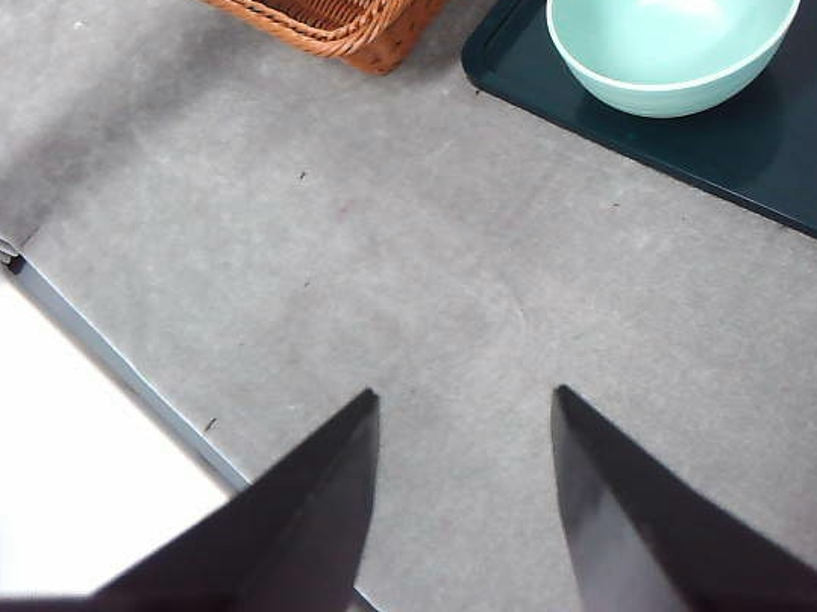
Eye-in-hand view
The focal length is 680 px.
(1) A crop window starts centred on the image; to bring it closer to the teal bowl seen at 673,5, should it slide left or right?
Solution: right
(2) Were the teal bowl seen at 673,5 exchanged with an item placed at the very middle of the picture, in which direction, right or left, would the item be carried?
Solution: right
